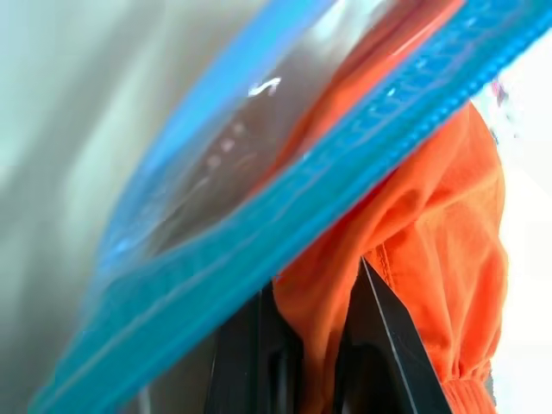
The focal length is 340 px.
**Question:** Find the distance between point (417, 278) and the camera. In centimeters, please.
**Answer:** I'd say 9.3 centimeters.

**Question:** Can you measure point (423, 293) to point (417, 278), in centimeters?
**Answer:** Straight line: 0.5 centimeters.

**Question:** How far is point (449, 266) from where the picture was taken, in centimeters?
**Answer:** Its depth is about 11.1 centimeters.

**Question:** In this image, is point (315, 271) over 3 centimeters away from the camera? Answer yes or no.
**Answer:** Yes

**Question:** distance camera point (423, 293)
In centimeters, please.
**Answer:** 9.4 centimeters.

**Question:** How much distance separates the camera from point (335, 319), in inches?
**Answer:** About 2.4 inches from the camera.

